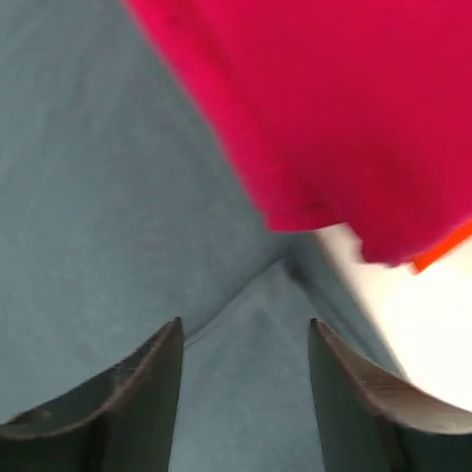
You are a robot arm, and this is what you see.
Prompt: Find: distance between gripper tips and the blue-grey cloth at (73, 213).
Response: roughly 13.5 cm

